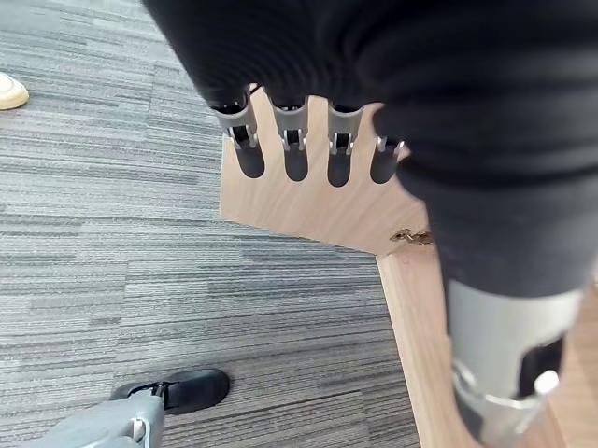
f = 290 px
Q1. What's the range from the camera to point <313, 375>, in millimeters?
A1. Around 533 mm

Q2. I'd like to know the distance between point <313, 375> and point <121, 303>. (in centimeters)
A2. Around 35.4 cm

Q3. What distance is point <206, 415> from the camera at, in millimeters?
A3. Around 462 mm

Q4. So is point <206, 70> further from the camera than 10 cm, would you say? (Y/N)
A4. N

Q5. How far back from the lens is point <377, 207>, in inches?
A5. Around 19.3 in

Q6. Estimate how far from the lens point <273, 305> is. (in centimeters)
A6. Around 55.9 cm

